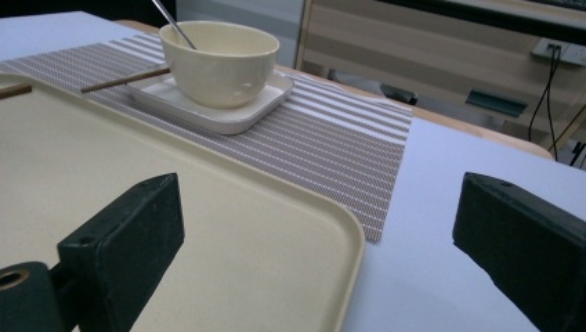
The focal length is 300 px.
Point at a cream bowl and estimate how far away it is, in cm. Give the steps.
Position in the image: (220, 72)
Edge pixels: (167, 64), (274, 64)
Size in the image = 274 - 167 = 107 px
Actual size ~ 10.2 cm
Distance = focal length * actual size / size in the image = 300 * 10.2 / 107 = 28.6 cm
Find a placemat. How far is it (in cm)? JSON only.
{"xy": [326, 143], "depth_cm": 30.3}
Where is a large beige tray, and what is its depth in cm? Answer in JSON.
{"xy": [263, 270], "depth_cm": 17.3}
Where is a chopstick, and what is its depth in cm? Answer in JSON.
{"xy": [127, 80], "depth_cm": 31.1}
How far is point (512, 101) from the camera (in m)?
1.203
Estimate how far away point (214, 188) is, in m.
0.221
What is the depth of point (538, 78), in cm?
112.6
